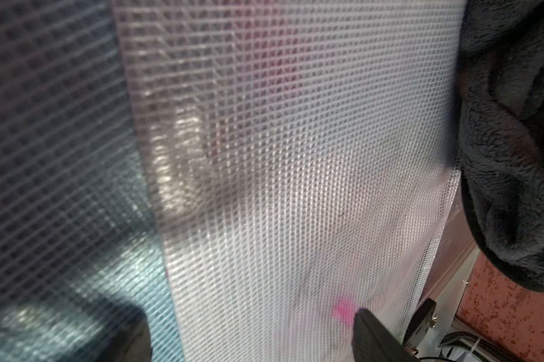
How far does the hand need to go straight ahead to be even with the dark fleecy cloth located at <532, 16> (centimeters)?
10.5cm
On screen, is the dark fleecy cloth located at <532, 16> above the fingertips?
yes
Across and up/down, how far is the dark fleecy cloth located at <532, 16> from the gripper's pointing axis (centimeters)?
right by 14.9cm, up by 8.7cm
